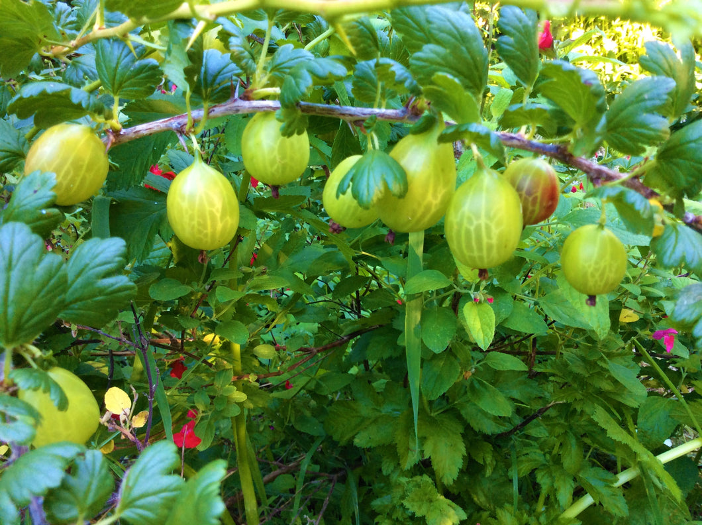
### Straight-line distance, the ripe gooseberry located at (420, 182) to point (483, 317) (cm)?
9.9 cm

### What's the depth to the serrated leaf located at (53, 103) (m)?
0.157 m

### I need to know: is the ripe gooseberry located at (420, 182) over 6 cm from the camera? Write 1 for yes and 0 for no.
1

